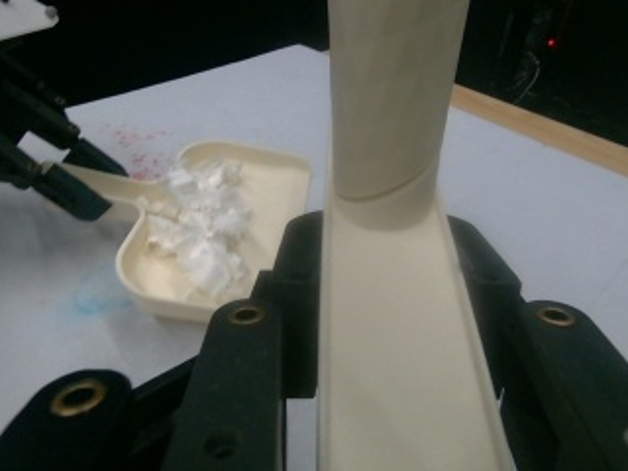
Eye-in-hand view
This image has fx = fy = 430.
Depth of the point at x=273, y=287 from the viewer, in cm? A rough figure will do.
8 centimeters
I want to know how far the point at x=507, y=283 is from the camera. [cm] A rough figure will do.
8 centimeters
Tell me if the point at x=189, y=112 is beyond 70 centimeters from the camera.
nope
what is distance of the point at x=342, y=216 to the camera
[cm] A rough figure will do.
10 centimeters
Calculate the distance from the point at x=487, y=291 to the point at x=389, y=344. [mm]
22 millimeters
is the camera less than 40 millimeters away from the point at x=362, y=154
nope
